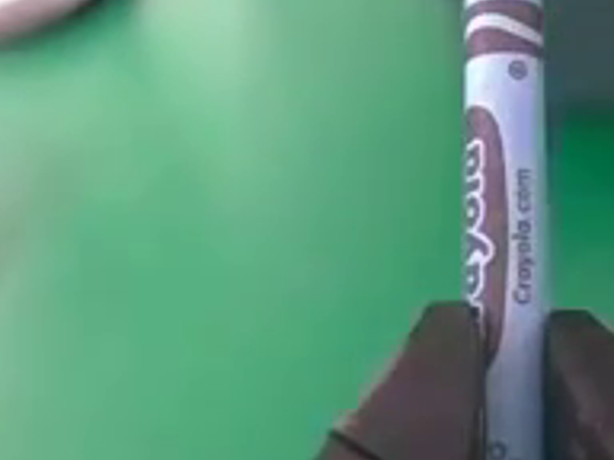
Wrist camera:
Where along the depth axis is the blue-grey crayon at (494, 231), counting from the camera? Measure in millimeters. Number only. 103
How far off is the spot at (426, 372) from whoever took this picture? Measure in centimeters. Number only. 9
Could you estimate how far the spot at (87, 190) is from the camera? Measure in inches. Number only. 19
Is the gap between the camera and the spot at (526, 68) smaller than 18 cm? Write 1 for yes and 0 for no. 1
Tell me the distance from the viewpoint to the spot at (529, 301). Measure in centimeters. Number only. 10
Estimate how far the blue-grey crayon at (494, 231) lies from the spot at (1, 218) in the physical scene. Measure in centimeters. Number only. 42
